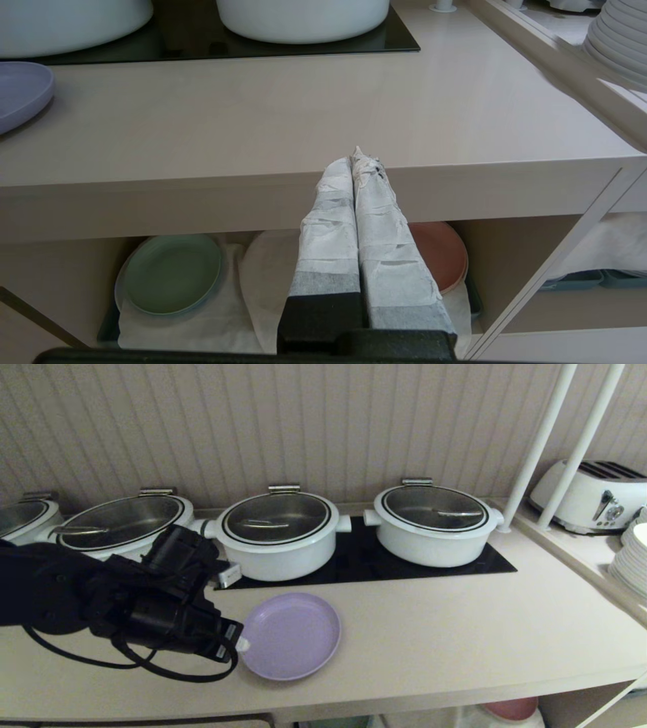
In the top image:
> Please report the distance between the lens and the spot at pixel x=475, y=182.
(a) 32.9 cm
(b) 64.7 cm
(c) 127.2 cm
a
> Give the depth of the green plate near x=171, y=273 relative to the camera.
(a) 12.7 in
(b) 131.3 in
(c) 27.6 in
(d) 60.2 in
c
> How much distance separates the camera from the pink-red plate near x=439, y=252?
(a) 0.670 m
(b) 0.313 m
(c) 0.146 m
a
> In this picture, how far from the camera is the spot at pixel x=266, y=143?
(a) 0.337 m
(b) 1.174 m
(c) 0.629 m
a
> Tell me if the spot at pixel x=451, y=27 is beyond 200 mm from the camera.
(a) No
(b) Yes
b
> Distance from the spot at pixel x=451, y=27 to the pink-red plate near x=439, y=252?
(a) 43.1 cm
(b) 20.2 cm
a
